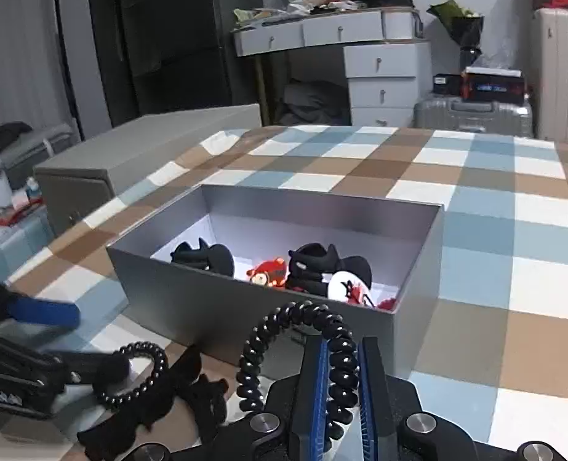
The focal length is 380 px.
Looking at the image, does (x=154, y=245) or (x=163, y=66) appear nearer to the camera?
(x=154, y=245)

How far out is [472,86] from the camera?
120.4 centimetres

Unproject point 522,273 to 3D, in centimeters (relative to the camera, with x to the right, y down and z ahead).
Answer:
(16.2, 2.9, 22.2)

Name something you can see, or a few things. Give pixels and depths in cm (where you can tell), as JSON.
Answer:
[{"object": "grey open box", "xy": [210, 296], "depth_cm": 17.9}, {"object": "black spiral hair tie", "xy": [299, 354]}]

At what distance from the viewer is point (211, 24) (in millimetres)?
1825

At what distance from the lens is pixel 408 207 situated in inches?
8.08

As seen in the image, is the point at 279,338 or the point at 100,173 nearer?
the point at 279,338

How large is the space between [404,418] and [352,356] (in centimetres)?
4.3

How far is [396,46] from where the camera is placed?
147.8 cm

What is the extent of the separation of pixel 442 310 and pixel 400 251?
45 mm

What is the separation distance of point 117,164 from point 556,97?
1.534 meters

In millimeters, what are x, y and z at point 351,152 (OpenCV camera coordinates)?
(91, -107, 507)

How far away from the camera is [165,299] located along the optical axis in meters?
0.206

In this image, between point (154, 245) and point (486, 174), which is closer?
point (154, 245)

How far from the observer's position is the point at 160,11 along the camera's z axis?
1.944 m

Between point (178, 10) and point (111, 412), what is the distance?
225.3 cm

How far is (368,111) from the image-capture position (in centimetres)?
169.8

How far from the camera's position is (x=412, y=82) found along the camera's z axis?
1525mm
